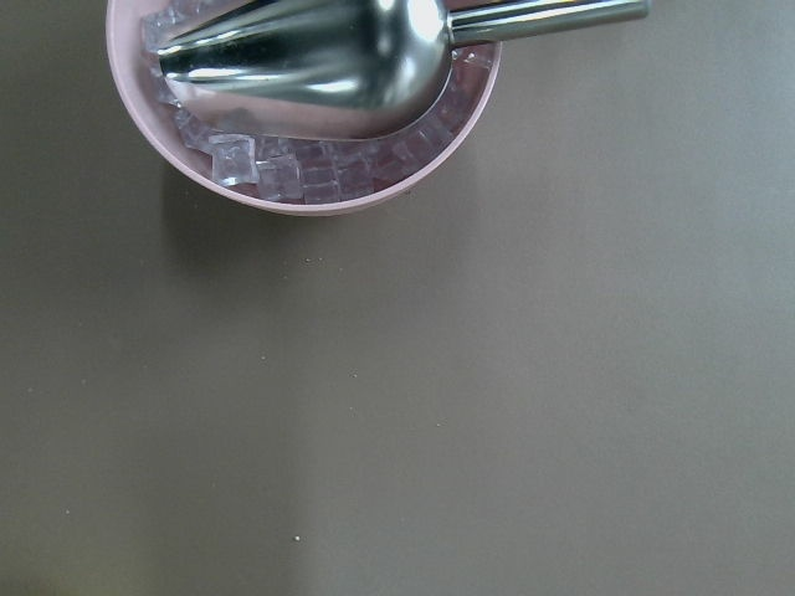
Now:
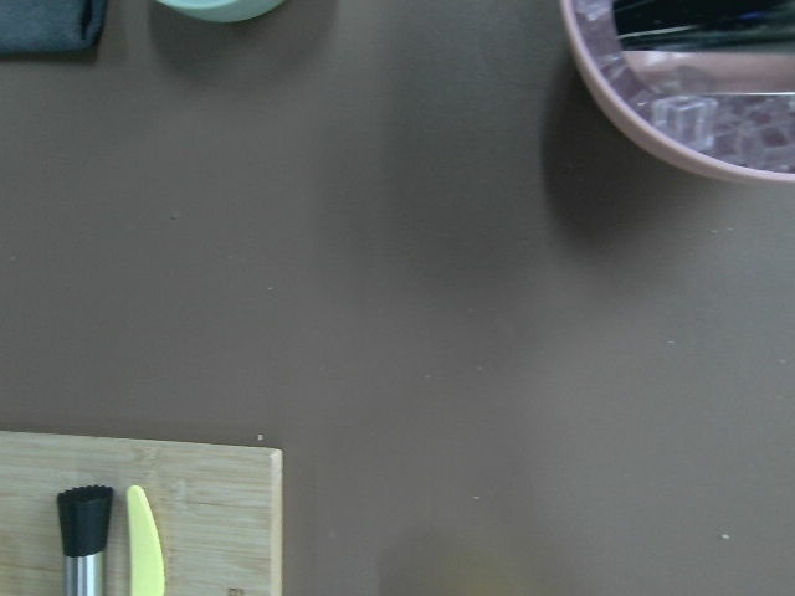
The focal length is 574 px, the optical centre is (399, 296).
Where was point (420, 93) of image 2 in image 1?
[52, 113]
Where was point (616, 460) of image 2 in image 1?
[206, 468]
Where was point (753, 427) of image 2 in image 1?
[328, 435]
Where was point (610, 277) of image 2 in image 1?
[214, 297]
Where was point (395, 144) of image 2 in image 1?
[22, 159]
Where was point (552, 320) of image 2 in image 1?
[157, 335]
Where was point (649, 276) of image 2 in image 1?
[248, 297]
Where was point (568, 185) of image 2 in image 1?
[183, 210]
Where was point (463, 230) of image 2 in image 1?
[81, 245]
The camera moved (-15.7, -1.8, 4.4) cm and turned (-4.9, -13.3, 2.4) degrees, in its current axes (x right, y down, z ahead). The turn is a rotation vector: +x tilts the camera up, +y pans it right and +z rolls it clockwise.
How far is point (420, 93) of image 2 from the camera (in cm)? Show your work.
In image 1: (52, 113)
Lens distortion: small
Without the rotation = (52, 113) rotated by (4.9, 13.3, -2.4) degrees = (200, 91)
Shift in x = 200 - 420 = -220 px
Pixels from centre = 200 - 399 = -199 px
Depth = (focal length * move right - pixels from centre * move ahead) / shift = (574 * (-15.7) - (-199) * 4.4) / (-220) = (-9011.8 - (-875.6)) / (-220) = -8136.2 / (-220) = 37.0 cm
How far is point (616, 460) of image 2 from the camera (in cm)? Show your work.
In image 1: (206, 468)
Lens distortion: small
Without the rotation = (206, 468) rotated by (4.9, 13.3, -2.4) degrees = (354, 414)
Shift in x = 354 - 616 = -262 px
Pixels from centre = 354 - 399 = -45 px
Depth = (focal length * move right - pixels from centre * move ahead) / shift = (574 * (-15.7) - (-45) * 4.4) / (-262) = (-9011.8 - (-198)) / (-262) = -8813.8 / (-262) = 33.6 cm
